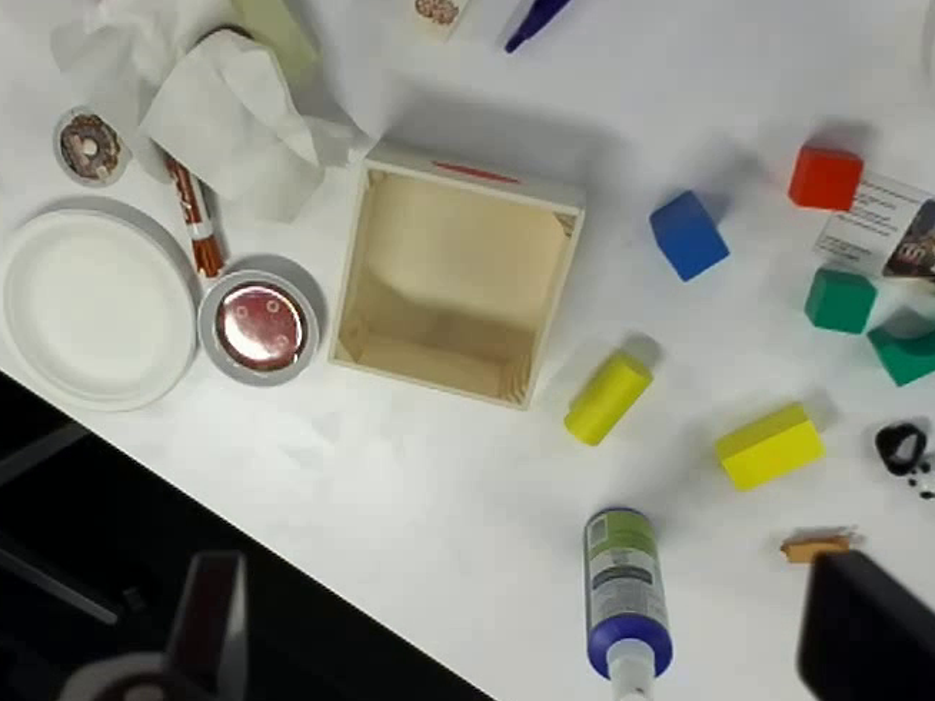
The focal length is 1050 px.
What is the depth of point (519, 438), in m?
0.745
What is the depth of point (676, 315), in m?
0.679
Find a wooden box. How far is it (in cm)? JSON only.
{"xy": [353, 259], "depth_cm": 66.1}
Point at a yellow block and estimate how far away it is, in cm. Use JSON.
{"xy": [768, 447], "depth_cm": 67.8}
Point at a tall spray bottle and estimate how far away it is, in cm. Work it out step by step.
Location: (625, 588)
Edges: (586, 617), (668, 614)
Span in the image = √((668 - 586)² + (617 - 614)²) = 82 px
True span ≈ 4.9 cm
Distance = focal length × true span / span in the image = 1050 × 4.9 / 82 = 62.7 cm
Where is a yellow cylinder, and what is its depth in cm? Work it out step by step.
Location: (608, 396)
Edges: (575, 434), (636, 362)
Span in the image = √((636 - 575)² + (434 - 362)²) = 94 px
True span ≈ 6.2 cm
Distance = focal length × true span / span in the image = 1050 × 6.2 / 94 = 69.3 cm
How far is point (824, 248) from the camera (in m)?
0.641
